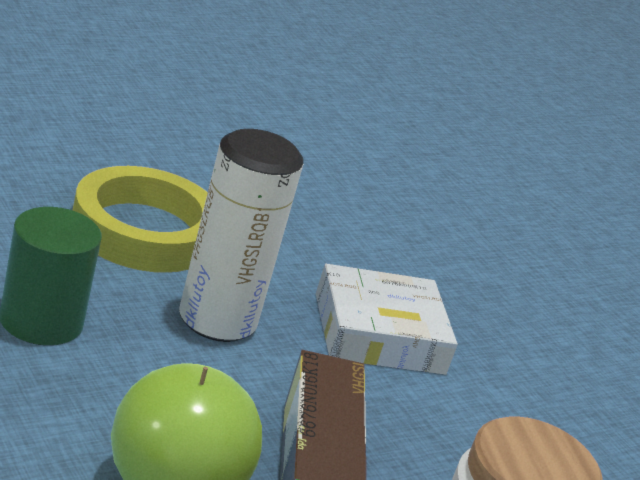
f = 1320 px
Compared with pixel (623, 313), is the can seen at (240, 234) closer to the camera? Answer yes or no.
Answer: Yes
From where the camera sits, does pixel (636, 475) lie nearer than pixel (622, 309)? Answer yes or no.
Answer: Yes
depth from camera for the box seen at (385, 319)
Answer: 34.9 inches
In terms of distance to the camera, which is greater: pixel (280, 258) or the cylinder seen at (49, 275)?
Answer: Pixel (280, 258)
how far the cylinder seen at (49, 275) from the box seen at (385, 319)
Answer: 9.1 inches
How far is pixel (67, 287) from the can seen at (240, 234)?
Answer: 4.3 inches
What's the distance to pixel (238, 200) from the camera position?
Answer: 31.8 inches
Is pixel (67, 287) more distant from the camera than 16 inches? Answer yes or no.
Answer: Yes
